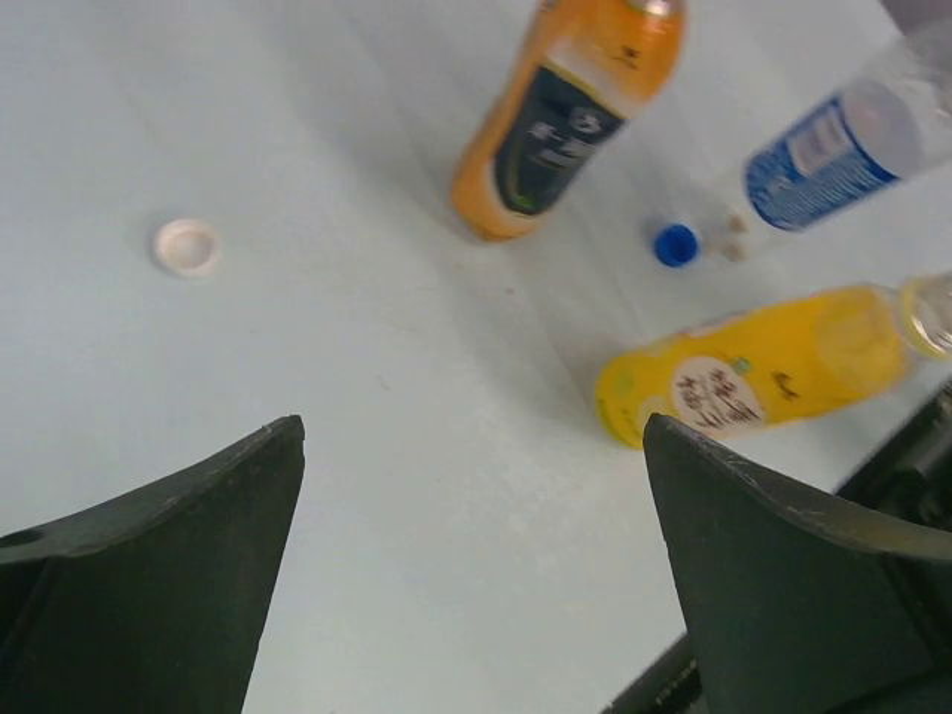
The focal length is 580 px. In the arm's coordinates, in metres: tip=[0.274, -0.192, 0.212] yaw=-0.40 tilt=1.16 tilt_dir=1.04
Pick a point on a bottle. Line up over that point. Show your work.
Bottle: pixel (805, 357)
Where the gripper would land: (379, 480)
Offset right in the picture: about 0.152 m
Offset up in the picture: about 0.040 m
Picture right, in the arm's axes = (cos(yaw), sin(yaw)) = (cos(-0.40), sin(-0.40)) = (0.921, -0.389)
Picture up, in the arm's axes = (-sin(yaw), cos(yaw)) = (0.389, 0.921)
Move = offset right * picture right + offset up * picture up = 0.152 * (0.921, -0.389) + 0.040 * (0.389, 0.921) = (0.156, -0.022) m
New position = tip + move = (0.274, -0.192) + (0.156, -0.022) = (0.430, -0.214) m
Length of the move = sqrt(0.156^2 + (-0.022)^2) = 0.158 m
Lined up before the move (within 0.02 m)? 0.158 >= 0.02, so no
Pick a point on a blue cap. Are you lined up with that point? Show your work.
Blue cap: pixel (676, 244)
Where the gripper would land: (379, 480)
Offset right in the picture: about 0.211 m
Offset up in the picture: about 0.173 m
Picture right, in the arm's axes = (cos(yaw), sin(yaw)) = (cos(-0.40), sin(-0.40)) = (0.921, -0.389)
Picture up, in the arm's axes = (-sin(yaw), cos(yaw)) = (0.389, 0.921)
Move = offset right * picture right + offset up * picture up = 0.211 * (0.921, -0.389) + 0.173 * (0.389, 0.921) = (0.262, 0.077) m
New position = tip + move = (0.274, -0.192) + (0.262, 0.077) = (0.536, -0.115) m
Length of the move = sqrt(0.262^2 + 0.077^2) = 0.273 m
Lined up (within 0.02 m)? 0.273 >= 0.02, so no
